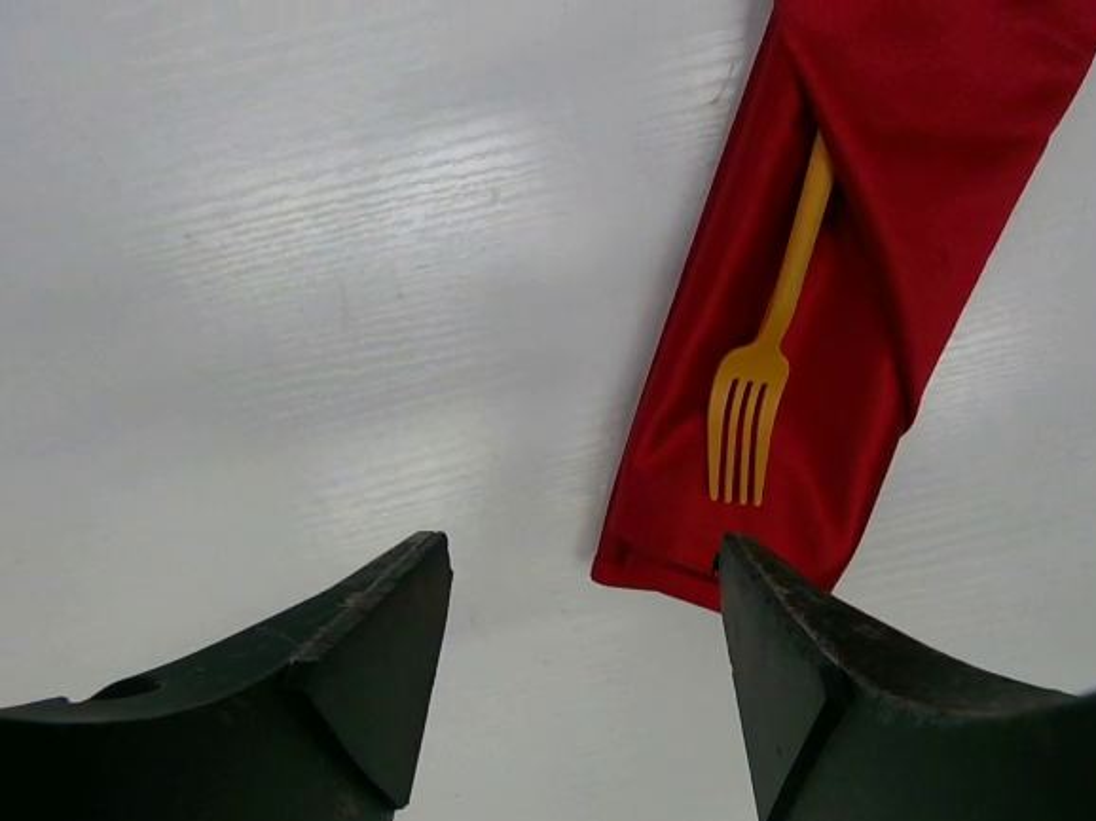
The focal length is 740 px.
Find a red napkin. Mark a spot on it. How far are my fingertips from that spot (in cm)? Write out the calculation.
Where the fingertips would meet: at (582, 546), depth ≈ 14.9 cm
Red napkin: at (937, 99), depth ≈ 19.2 cm
Ahead = object depth − fingertip depth = 19.2 − 14.9 = 4.3 cm
Right of the fingertips ≈ 9.1 cm
Down from the fingertips ≈ -11.2 cm
Distance = √(ahead² + right² + down²) = √(4.3² + 9.1² + (-11.2)²) = 15.1 cm
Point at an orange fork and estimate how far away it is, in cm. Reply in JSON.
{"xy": [751, 374], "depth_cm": 22.4}
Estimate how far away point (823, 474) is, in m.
0.233
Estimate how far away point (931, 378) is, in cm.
24.2
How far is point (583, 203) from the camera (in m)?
0.218
